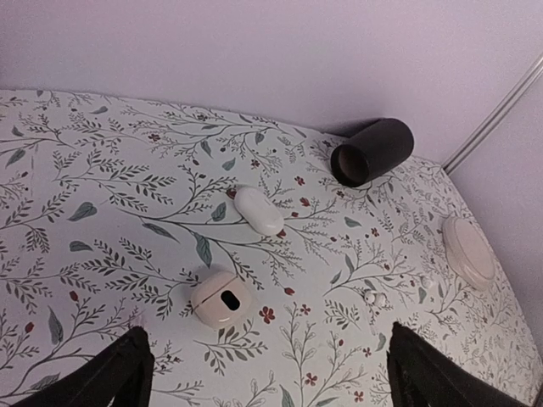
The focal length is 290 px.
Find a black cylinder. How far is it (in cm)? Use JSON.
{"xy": [377, 148], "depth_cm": 44.3}
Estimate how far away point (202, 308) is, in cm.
22.8
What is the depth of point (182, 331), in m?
0.225
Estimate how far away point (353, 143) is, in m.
0.427
